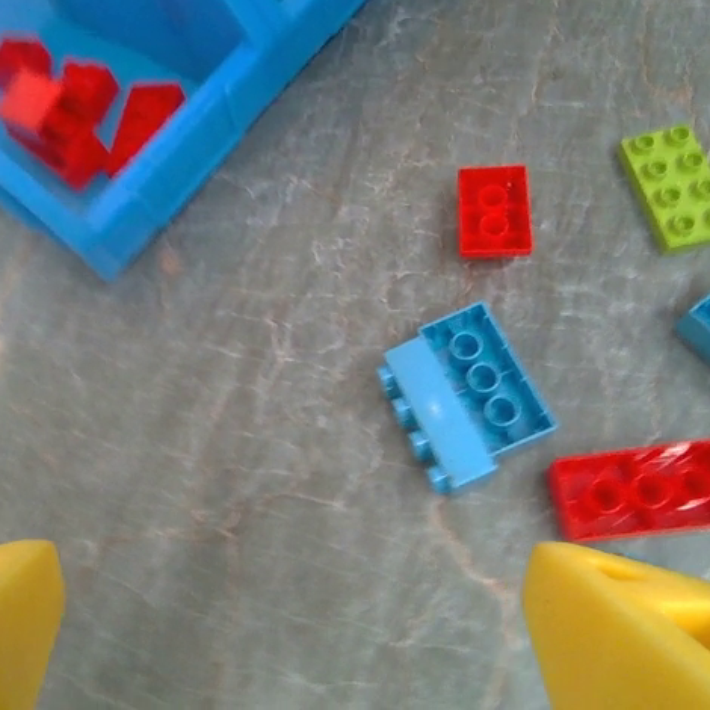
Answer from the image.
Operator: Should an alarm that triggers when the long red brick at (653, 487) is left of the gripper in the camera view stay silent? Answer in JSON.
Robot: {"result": "yes"}
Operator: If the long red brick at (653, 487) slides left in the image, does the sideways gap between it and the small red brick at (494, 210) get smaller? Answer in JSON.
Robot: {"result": "yes"}
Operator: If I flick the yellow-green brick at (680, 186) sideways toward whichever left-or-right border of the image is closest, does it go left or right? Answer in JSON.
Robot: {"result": "right"}
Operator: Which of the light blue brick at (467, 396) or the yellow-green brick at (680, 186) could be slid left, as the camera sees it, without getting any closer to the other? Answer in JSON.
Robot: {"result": "the light blue brick"}
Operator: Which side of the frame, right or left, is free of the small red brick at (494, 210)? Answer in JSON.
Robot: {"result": "left"}
